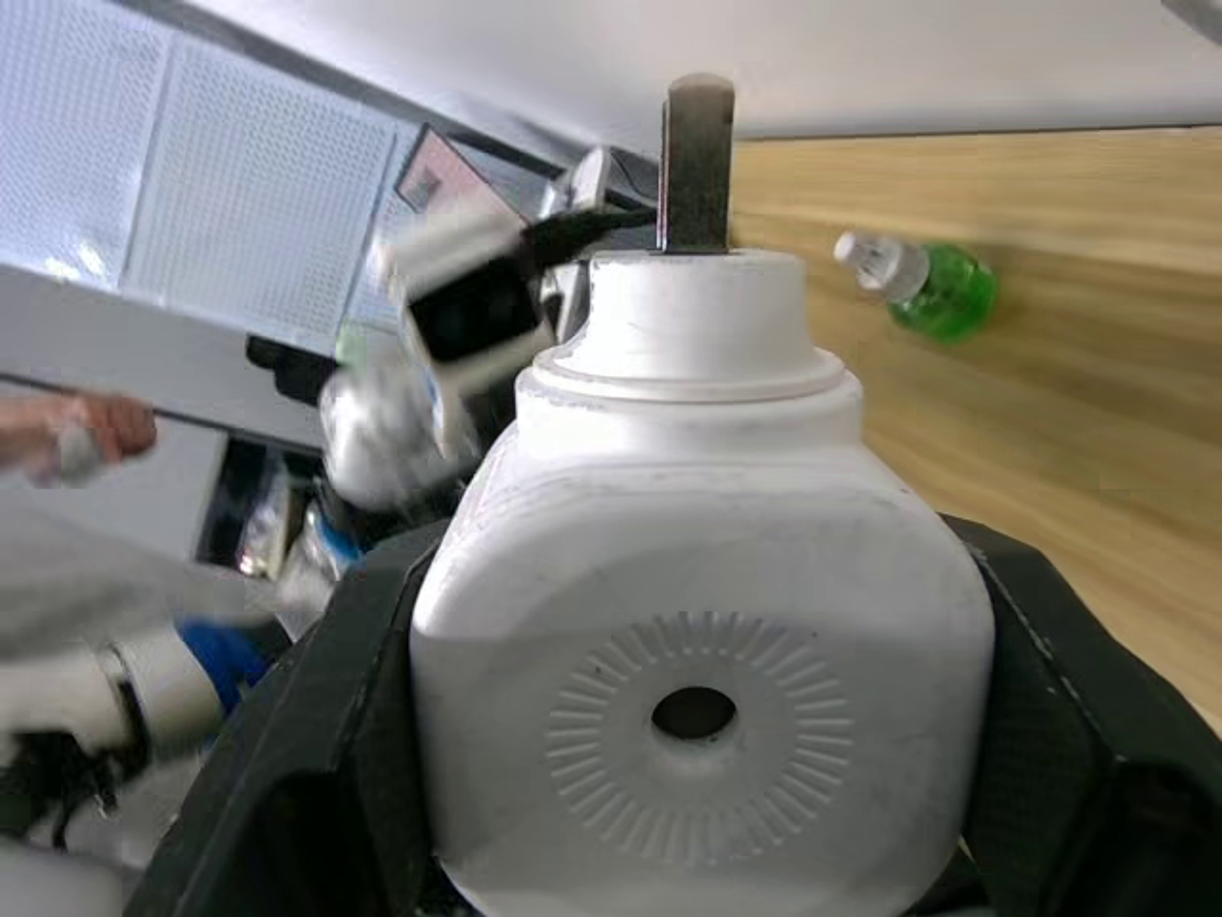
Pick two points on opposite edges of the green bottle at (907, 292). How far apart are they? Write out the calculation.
True span: about 3.7 cm
Edge pixels: (896, 319), (927, 245)
Apparent span = sqrt((927 - 896)^2 + (319 - 245)^2) = 80 px
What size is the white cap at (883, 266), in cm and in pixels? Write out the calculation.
True span: about 4.5 cm
Edge pixels: (835, 252), (925, 279)
Apparent span = sqrt((925 - 835)^2 + (279 - 252)^2) = 94 px
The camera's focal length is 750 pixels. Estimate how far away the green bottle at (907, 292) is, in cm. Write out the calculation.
Depth = focal length * true span / apparent span = 750 * 3.7 / 80 = 34.7 cm
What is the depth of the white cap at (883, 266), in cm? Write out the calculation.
Depth = focal length * true span / apparent span = 750 * 4.5 / 94 = 35.9 cm
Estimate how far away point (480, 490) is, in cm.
7.9
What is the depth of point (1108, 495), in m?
0.277
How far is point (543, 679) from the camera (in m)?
0.070
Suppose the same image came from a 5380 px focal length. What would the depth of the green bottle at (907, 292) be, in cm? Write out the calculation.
Depth = focal length * true span / apparent span = 5380 * 3.7 / 80 = 248.8 cm
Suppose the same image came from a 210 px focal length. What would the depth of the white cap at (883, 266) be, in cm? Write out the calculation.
Depth = focal length * true span / apparent span = 210 * 4.5 / 94 = 10.1 cm
